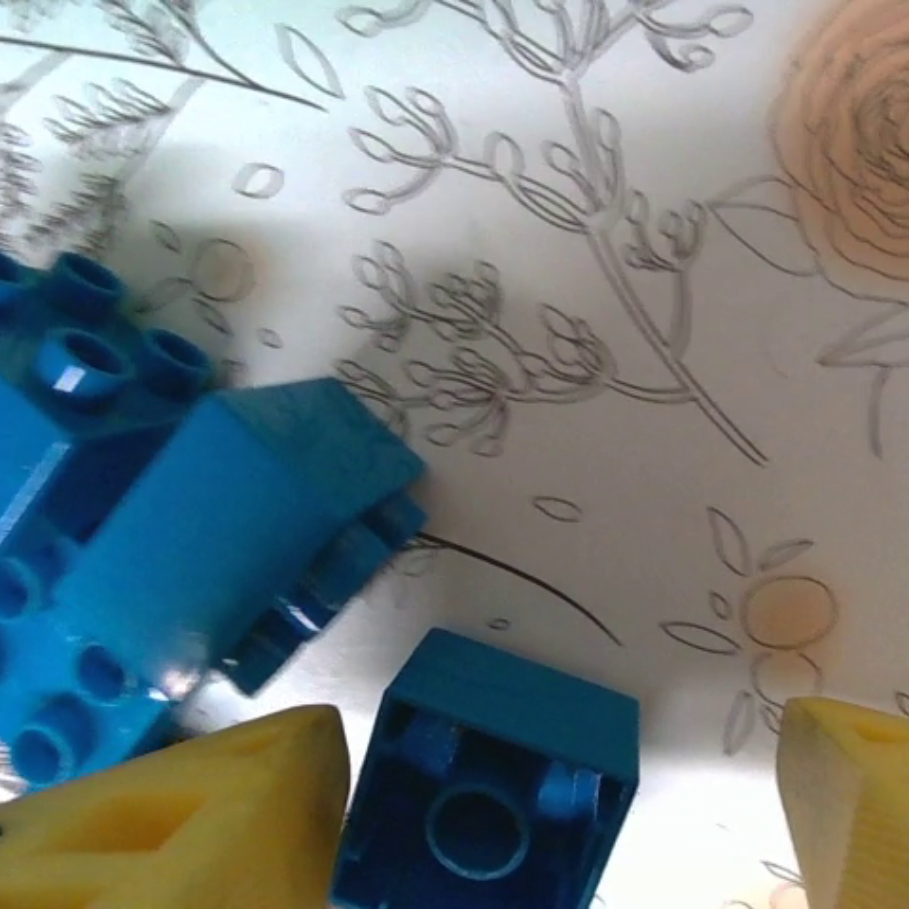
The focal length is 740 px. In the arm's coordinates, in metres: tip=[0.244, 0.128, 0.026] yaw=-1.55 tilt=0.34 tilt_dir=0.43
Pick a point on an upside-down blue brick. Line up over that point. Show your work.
Upside-down blue brick: at (495, 784)
Going straight down, the gripper lands at: (565, 732)
Offset right in the image ≈ -0.008 m
Offset up in the image ≈ -0.004 m
Image right, in the arm's axes = (cos(yaw), sin(yaw)) = (cos(-1.55), sin(-1.55)) = (0.021, -1.000)
Image up, in the arm's axes = (-sin(yaw), cos(yaw)) = (1.000, 0.021)
Move = offset right × image right + offset up × image up = -0.008 × (0.021, -1.000) + (-0.004) × (1.000, 0.021) = (-0.004, 0.008) m
New position = tip + move = (0.244, 0.128) + (-0.004, 0.008) = (0.240, 0.136) m
Length of the move = √((-0.004)² + 0.008²) = 0.009 m
Lined up to begin with (within 0.02 m)? 0.009 < 0.02, so yes
